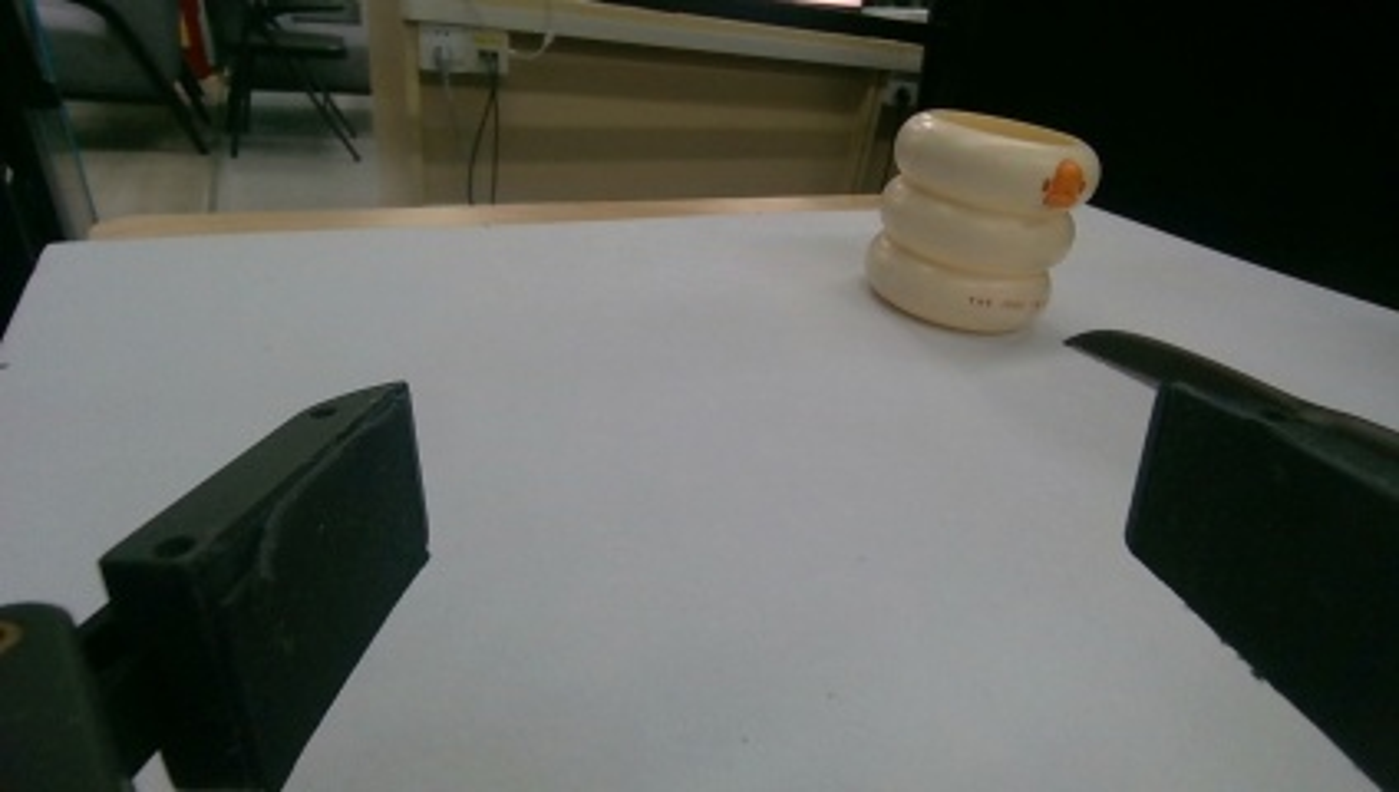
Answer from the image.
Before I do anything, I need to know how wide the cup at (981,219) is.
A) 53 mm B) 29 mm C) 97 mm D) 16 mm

C)

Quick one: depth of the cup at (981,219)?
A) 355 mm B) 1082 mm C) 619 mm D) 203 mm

A)

